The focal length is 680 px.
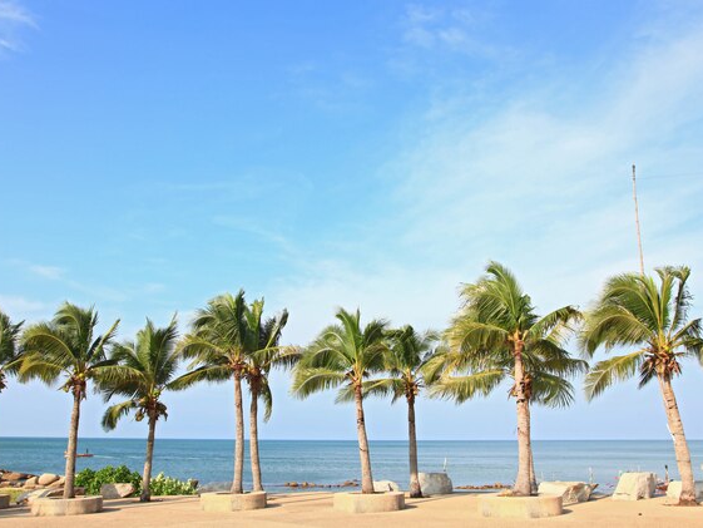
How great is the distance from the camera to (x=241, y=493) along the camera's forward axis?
21.9m

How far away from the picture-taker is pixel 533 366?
23365 mm

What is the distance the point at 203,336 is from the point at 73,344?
175 inches

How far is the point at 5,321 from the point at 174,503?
9.49 m

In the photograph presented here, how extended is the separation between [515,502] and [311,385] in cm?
848

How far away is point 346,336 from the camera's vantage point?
23.4 metres

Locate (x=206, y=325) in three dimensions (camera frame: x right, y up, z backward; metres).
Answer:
(-5.39, -2.28, -25.18)

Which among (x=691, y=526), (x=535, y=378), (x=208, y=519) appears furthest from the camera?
(x=535, y=378)

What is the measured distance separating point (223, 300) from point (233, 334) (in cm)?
132

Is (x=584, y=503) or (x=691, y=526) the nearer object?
(x=691, y=526)

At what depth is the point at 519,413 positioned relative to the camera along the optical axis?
66.5 ft

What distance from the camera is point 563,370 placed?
2298 centimetres

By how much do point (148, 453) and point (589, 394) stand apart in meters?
15.5

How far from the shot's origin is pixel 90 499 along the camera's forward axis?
839 inches

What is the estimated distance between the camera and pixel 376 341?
23525 millimetres

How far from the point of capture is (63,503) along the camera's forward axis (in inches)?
819

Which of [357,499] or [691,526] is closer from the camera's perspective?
[691,526]

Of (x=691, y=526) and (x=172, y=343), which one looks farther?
(x=172, y=343)

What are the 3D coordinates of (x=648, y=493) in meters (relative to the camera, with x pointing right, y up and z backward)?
(10.16, -7.85, -23.12)

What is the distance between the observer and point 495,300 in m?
20.9

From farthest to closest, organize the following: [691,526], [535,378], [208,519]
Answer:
[535,378] > [208,519] > [691,526]

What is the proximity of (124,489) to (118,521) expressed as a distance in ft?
32.4

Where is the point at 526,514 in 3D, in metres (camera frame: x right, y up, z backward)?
(4.57, -6.53, -17.61)
